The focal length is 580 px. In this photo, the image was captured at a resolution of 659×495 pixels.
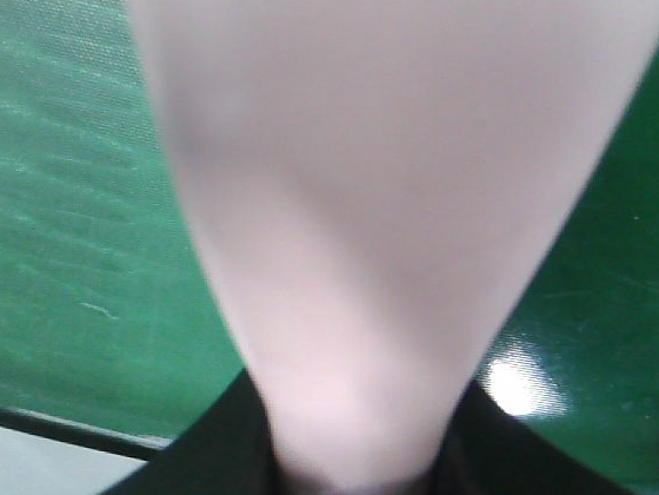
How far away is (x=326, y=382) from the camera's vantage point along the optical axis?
0.079 meters

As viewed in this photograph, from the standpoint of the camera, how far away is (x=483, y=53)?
7.8 centimetres

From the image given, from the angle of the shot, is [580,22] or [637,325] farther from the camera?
[637,325]

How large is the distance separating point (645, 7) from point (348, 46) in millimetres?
89

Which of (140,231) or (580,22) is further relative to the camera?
(140,231)

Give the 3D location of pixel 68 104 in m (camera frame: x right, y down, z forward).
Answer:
(-0.083, -0.046, 0.189)

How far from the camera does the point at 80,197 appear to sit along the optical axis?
0.200 m

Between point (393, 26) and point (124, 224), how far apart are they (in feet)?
0.488

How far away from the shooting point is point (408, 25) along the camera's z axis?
7.7 centimetres

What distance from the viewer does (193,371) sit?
0.732ft

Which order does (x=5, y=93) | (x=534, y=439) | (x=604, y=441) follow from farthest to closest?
(x=604, y=441), (x=5, y=93), (x=534, y=439)

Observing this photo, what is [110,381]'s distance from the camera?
230 millimetres

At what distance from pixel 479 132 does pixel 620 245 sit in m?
0.111

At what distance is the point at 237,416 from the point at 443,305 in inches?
1.34

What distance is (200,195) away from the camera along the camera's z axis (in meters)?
0.133

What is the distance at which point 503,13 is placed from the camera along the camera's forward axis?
2.98 inches

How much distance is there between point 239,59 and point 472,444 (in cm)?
6.8

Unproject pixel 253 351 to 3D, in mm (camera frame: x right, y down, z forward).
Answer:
(-12, 16, 90)

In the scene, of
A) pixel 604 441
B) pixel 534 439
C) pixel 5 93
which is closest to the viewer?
pixel 534 439

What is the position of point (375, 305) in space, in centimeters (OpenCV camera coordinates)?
(0.6, 0.8, 8.1)

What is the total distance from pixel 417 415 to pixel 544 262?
4.00 inches

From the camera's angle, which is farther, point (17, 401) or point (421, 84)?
point (17, 401)

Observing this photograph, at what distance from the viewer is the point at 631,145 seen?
5.91 inches
